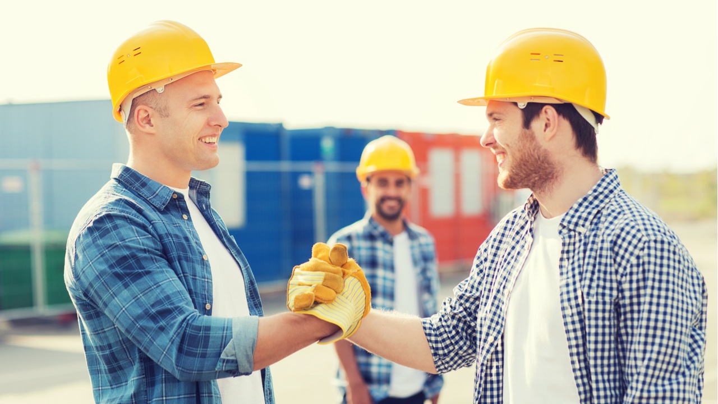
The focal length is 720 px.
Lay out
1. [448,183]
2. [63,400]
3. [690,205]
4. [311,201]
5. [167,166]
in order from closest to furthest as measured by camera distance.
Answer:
[167,166] → [63,400] → [311,201] → [448,183] → [690,205]

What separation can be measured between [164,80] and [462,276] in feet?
48.2

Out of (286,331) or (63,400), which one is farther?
(63,400)

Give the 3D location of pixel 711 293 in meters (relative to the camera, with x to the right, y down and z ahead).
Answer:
(6.62, 1.72, 13.54)

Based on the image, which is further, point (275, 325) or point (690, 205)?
point (690, 205)

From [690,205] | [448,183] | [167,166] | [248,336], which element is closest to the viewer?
[248,336]

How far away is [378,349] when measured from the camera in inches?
120

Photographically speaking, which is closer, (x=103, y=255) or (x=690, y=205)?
(x=103, y=255)

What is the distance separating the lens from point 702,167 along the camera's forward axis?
36375 millimetres

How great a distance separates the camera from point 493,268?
294cm

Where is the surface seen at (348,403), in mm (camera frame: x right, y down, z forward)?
(-67, 1230, 4414)

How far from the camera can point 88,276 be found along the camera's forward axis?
2.37 metres

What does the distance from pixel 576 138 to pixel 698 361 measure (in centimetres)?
90

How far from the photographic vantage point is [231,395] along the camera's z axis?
2.68 m

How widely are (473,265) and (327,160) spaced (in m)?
11.1

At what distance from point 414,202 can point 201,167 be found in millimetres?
12846

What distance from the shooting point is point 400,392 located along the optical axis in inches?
171

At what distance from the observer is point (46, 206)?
10.9 metres

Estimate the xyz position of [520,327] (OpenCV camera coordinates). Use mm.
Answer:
(598, 463, 2666)

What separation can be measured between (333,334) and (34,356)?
298 inches

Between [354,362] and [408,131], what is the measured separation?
452 inches

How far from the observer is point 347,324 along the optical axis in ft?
8.61

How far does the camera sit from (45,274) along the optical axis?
1059cm
